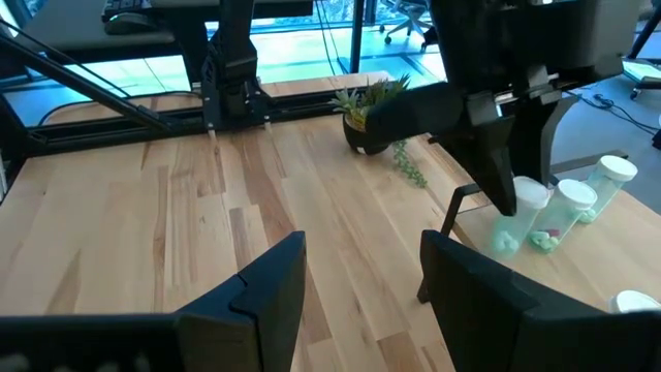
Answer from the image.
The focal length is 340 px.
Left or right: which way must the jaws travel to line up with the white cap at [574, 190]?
right
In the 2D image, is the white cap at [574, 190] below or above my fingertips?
above
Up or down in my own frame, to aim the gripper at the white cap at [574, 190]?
down
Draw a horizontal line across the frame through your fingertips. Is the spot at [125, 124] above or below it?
above
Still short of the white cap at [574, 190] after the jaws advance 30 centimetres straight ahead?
no
